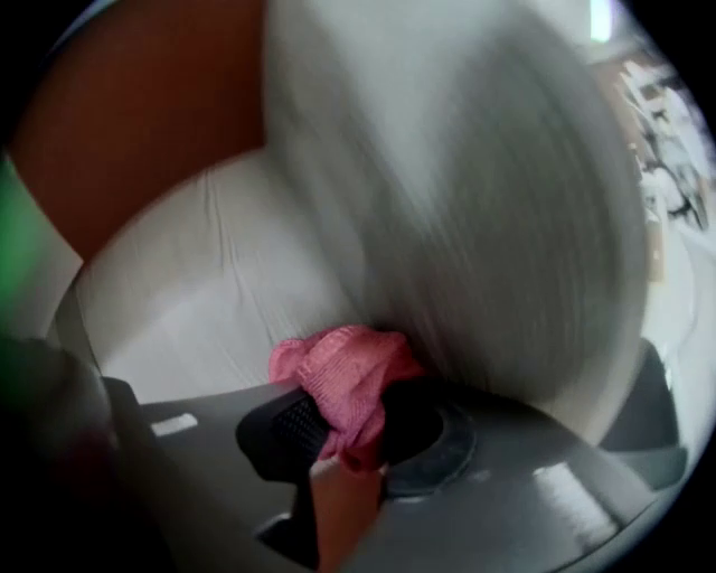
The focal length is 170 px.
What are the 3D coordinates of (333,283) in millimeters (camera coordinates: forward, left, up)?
(126, 17, 1)

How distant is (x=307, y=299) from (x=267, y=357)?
5.1 cm

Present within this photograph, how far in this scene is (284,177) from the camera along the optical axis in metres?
0.110

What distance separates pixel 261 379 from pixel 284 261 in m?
0.088

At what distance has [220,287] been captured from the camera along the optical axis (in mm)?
98

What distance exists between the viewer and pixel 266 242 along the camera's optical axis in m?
0.110

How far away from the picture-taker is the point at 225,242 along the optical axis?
0.100 metres

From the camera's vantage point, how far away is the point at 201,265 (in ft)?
0.306

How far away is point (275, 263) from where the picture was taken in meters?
0.112

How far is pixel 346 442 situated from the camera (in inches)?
2.91

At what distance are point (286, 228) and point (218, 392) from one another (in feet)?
0.435

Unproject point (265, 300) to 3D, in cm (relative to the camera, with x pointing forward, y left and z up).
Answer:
(10.9, 6.3, -1.1)

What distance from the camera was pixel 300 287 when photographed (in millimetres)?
118
